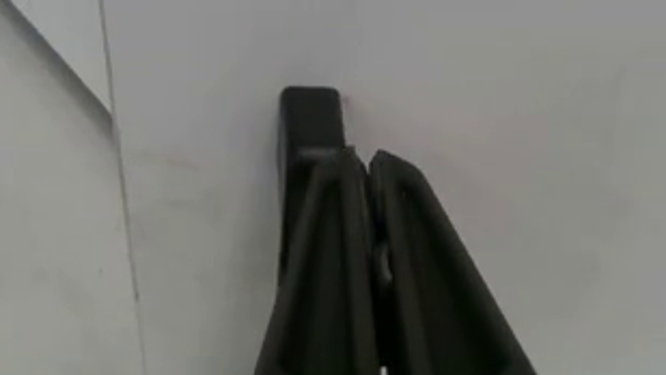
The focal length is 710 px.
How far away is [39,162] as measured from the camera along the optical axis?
3.937 feet

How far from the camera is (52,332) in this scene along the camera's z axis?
913 millimetres

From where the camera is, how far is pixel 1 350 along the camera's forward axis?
0.889 meters

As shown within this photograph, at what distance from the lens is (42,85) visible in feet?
4.611

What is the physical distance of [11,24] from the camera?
161.9 centimetres

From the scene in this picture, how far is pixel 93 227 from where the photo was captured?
1074 mm

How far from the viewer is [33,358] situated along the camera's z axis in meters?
0.881

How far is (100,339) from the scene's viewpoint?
90.7 centimetres
